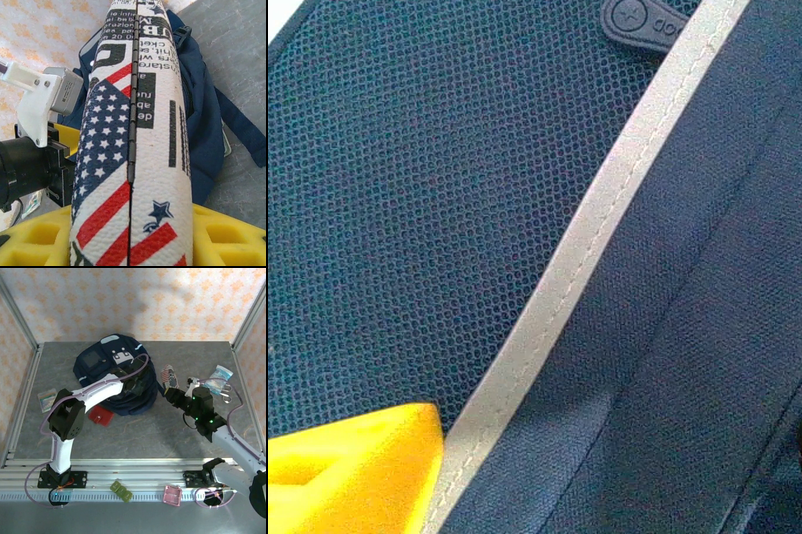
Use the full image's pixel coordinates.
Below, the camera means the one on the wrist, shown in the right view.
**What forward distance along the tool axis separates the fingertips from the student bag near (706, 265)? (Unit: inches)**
0.6 in

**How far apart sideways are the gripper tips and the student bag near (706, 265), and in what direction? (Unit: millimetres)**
right: 19 mm

